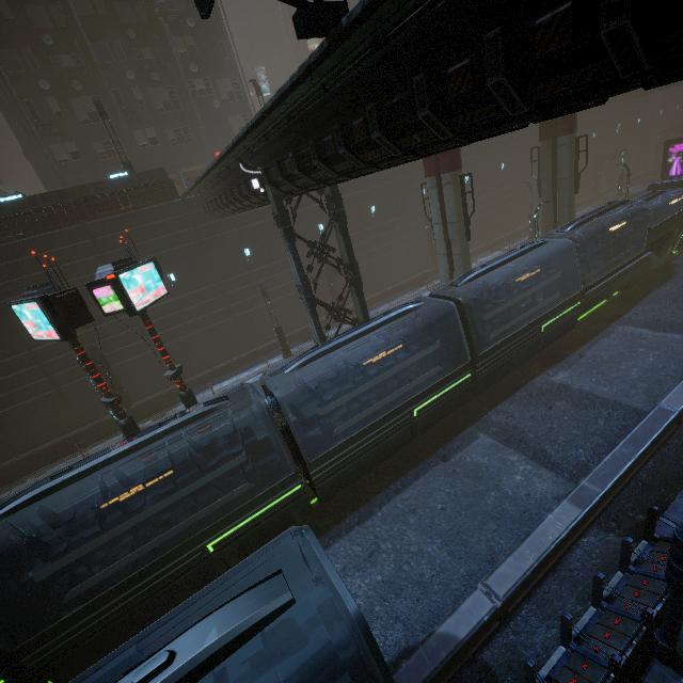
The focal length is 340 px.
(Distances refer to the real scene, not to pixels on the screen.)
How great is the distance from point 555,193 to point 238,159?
71.1 feet

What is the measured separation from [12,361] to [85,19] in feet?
84.9

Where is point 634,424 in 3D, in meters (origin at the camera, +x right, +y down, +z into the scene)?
(11.39, 3.22, 13.28)

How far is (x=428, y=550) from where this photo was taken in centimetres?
1103

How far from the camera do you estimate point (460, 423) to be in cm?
1579

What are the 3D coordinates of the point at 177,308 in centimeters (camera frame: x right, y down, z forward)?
(-1174, -233, 2448)

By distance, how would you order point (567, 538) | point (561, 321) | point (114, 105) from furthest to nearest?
point (114, 105) → point (561, 321) → point (567, 538)

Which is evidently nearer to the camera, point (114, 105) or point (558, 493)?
point (558, 493)

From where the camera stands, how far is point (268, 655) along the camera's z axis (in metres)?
5.79

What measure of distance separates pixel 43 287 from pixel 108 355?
13.8 m

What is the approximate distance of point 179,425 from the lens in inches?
396

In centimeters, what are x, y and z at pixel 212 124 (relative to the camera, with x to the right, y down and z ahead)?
(-1179, -1991, 3131)

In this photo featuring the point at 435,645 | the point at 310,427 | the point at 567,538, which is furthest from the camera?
the point at 310,427

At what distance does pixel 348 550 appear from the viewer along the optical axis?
1173cm

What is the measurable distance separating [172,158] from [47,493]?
1259 inches

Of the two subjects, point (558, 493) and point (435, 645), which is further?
point (558, 493)

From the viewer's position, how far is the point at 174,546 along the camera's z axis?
9.78m

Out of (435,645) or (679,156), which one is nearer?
(435,645)

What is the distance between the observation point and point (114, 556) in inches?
432

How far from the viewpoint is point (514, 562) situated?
30.8 ft

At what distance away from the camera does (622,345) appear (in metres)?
17.8

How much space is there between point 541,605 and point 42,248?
28.3m

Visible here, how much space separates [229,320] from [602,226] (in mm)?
25621
